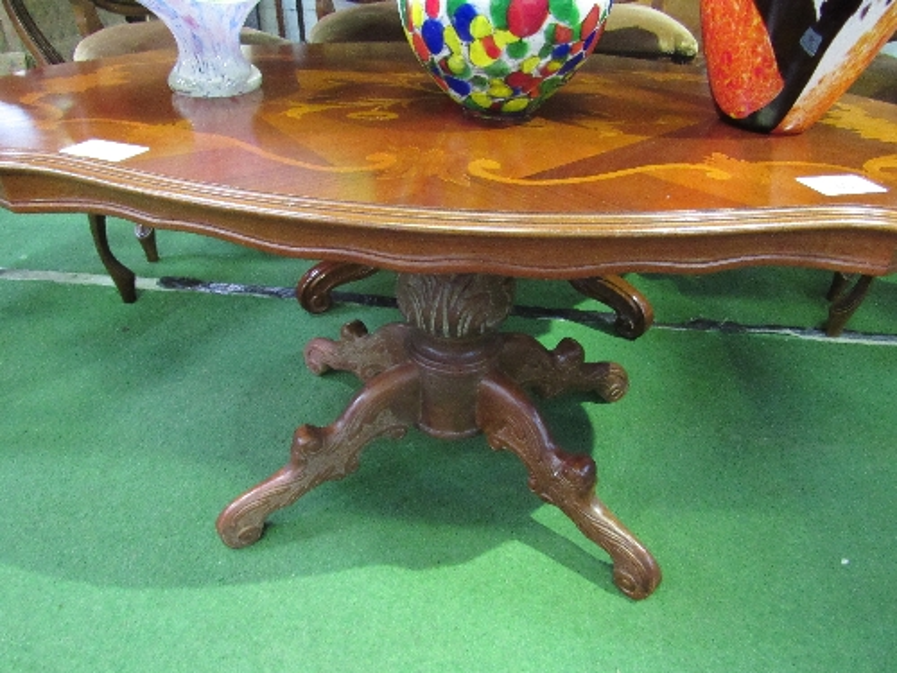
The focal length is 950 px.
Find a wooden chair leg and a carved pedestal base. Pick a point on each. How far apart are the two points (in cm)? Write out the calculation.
Wooden chair leg: at (112, 261), depth ≈ 212.1 cm
Carved pedestal base: at (454, 404), depth ≈ 161.7 cm
Gap in the image plane ≈ 80.9 cm
Depth gap = 212.1 - 161.7 = 50.4 cm
Straight-line distance = √(gap in the image plane² + depth gap²) = √(80.9² + 50.4²) = 95.3 cm
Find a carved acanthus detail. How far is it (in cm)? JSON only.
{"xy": [454, 302], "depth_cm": 152.4}
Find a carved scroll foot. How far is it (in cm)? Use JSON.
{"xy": [564, 481], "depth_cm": 147.4}
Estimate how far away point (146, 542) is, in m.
1.52
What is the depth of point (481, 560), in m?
1.50
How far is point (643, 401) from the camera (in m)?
1.86
